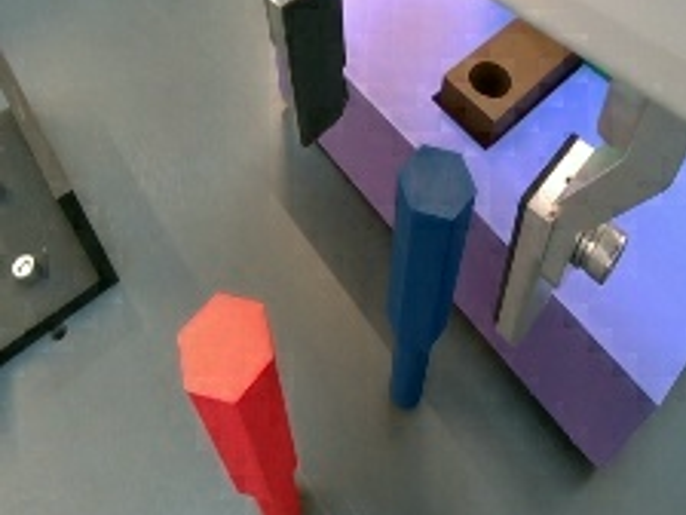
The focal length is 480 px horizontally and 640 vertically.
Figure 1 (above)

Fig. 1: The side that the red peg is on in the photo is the left.
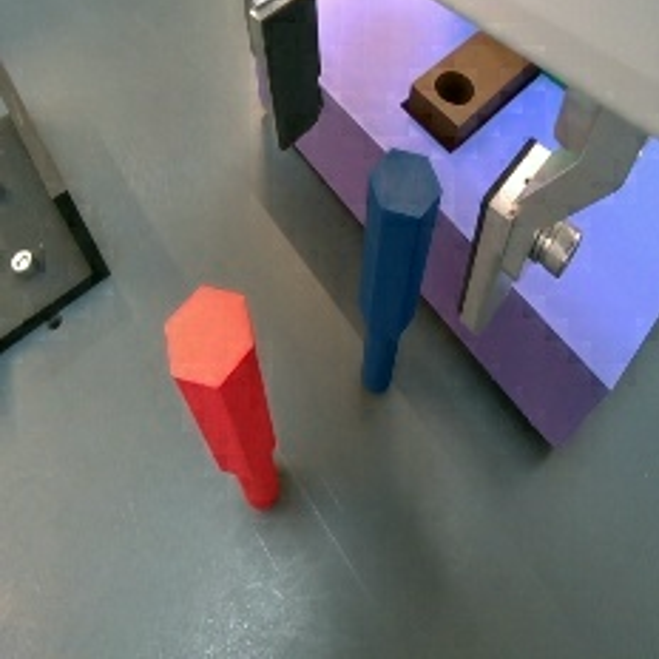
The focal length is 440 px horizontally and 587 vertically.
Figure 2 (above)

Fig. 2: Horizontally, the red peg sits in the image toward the left.
